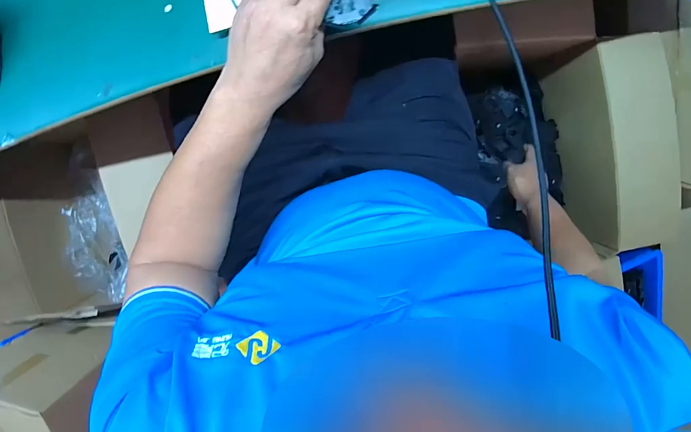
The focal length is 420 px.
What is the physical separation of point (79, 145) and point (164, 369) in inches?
46.33

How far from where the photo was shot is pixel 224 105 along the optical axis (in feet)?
1.18

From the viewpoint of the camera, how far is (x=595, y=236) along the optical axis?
90.2cm

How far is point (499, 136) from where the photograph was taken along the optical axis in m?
1.01

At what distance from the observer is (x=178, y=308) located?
33.5cm

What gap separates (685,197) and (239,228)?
97.2 cm

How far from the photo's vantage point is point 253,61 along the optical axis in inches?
13.37

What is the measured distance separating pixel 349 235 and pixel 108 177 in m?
0.64

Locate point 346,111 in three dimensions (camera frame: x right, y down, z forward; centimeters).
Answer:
(0.1, -15.2, 59.3)

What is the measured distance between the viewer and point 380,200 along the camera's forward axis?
433 millimetres

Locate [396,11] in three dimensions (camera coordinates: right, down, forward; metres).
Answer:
(0.059, -0.227, 0.422)

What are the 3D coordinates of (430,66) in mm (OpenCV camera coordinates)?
(142, -244, 644)

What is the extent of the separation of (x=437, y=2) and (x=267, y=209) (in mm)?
350

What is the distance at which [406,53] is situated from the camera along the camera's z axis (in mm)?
637

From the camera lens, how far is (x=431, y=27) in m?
0.63

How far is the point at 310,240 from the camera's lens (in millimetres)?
403
